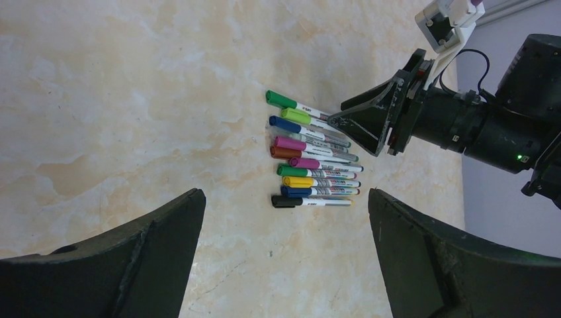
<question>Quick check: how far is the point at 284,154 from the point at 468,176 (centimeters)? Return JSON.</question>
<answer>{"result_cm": 61}</answer>
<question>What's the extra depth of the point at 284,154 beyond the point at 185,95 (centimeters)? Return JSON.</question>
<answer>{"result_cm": 6}</answer>
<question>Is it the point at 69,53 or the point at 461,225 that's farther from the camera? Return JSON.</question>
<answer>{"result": "point at 461,225"}</answer>
